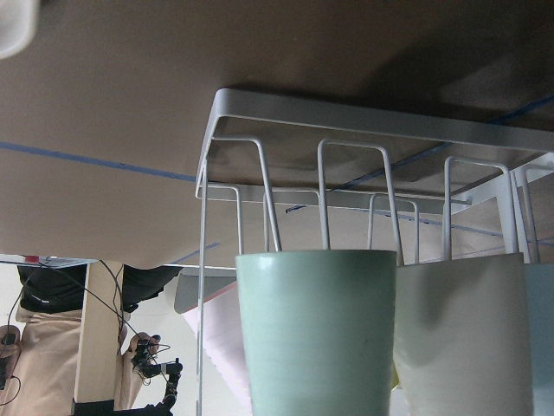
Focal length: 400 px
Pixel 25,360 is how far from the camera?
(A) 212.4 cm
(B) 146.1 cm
B
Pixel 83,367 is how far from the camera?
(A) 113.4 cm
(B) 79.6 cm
A
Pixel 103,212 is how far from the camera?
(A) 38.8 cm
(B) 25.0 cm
A
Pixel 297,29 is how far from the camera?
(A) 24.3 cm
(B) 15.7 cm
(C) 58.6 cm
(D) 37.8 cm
B
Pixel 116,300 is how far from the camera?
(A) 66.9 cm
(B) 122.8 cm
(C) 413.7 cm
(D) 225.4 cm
B
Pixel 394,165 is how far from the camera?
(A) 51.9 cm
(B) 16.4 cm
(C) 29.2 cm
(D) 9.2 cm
C
